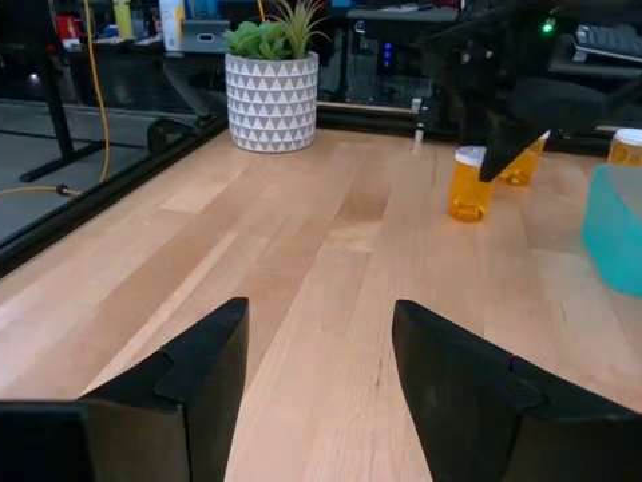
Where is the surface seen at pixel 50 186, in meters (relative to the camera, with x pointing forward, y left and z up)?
(2.274, 1.504, 0.301)

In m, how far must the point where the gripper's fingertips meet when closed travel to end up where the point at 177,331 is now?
0.22

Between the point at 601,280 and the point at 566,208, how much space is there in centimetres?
14.8

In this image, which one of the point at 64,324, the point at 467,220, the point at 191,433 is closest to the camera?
the point at 191,433

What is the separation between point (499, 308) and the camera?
1.135 feet

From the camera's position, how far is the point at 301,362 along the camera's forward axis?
0.937 feet

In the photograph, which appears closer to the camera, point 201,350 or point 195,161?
point 201,350

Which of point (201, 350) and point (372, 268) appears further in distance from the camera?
point (372, 268)

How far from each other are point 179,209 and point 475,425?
439 mm

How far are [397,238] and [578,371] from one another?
0.19m

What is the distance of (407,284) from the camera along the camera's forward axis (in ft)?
1.21

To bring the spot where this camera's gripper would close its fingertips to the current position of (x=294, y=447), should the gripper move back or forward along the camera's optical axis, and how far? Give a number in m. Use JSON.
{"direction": "forward", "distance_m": 0.122}

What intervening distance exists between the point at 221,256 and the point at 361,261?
0.13 meters

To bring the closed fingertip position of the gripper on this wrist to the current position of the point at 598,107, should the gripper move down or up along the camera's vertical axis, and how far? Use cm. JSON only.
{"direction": "up", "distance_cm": 11.9}

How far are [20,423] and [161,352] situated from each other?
40 mm

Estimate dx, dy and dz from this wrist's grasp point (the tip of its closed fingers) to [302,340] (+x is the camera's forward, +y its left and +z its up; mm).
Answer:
(192, 14, -49)

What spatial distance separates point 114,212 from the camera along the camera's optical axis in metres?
0.45

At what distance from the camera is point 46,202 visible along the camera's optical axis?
2089mm

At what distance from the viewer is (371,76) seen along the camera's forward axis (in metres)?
1.49

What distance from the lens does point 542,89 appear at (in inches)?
13.54

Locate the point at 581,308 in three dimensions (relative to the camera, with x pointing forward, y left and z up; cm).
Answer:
(35.2, -20.1, -5.3)

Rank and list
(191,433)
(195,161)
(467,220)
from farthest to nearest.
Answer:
(195,161) → (467,220) → (191,433)

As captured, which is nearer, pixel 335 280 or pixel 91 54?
pixel 335 280

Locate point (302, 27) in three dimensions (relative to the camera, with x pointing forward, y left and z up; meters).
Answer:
(0.590, 0.026, 0.290)

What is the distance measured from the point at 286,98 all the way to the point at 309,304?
362 millimetres

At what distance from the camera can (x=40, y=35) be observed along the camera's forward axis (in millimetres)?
2023

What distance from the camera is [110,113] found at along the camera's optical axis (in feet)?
11.46
